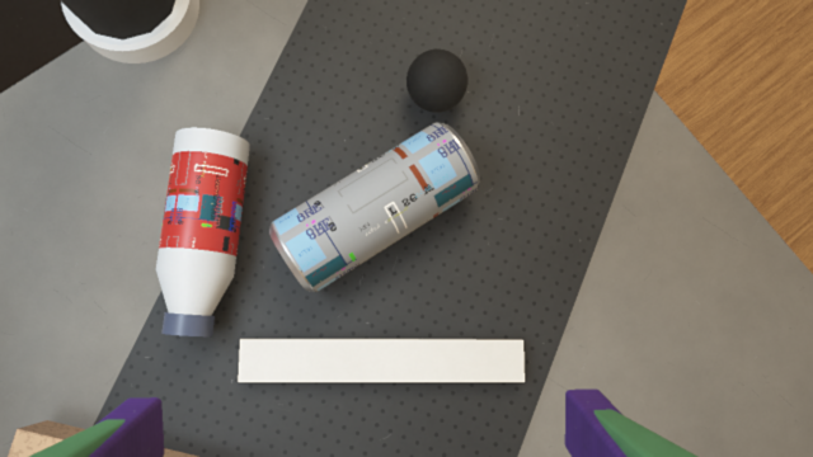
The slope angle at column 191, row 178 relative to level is 7°.
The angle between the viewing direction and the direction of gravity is 10°.
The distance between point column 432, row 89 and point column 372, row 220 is 4 inches.
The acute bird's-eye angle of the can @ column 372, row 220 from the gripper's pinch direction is 32°.
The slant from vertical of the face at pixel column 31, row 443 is 90°.
